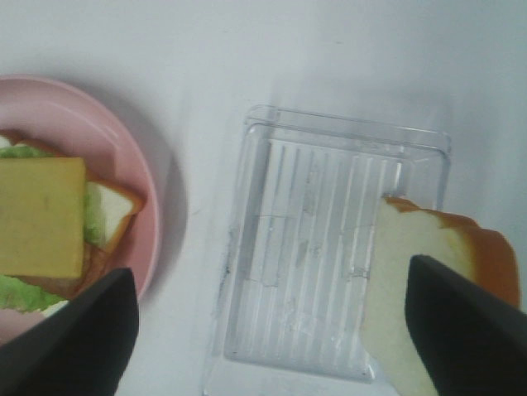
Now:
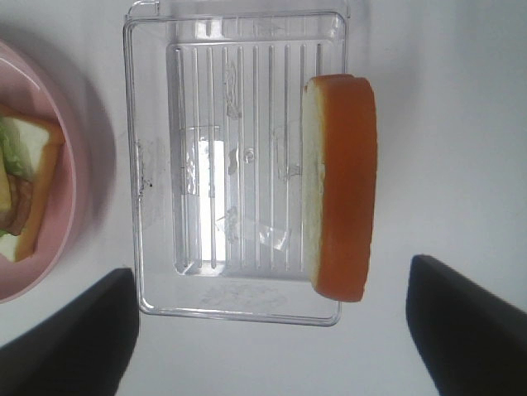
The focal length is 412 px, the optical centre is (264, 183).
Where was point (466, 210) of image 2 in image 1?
hidden
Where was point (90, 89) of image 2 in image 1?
[173, 165]
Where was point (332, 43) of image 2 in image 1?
[414, 164]
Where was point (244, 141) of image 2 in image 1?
[315, 237]
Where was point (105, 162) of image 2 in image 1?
[173, 236]
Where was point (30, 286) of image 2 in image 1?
hidden
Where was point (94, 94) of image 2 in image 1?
[177, 170]
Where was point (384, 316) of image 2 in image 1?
out of view
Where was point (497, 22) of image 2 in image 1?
out of view
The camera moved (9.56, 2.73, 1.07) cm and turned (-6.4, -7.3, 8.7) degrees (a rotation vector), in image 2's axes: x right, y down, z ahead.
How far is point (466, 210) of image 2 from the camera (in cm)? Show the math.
Match in image 1: hidden, so can't triangulate
Depth ≈ 28.2 cm
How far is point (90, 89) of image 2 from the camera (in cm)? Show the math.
Match in image 1: (173, 165)
Lens distortion: small
Without the rotation = (173, 165) rotated by (6.4, 7.3, -8.7) degrees = (221, 129)
Parallax in x = 221 - 90 = 131 px
Pixels from centre = 221 - 264 = -43 px
Depth = (focal length * move right - pixels from centre * move ahead) / parallax = (412 * 9.56 - (-43) * 1.07) / 131 = (3938.72 - (-46.01)) / 131 = 3984.73 / 131 = 30.4 cm
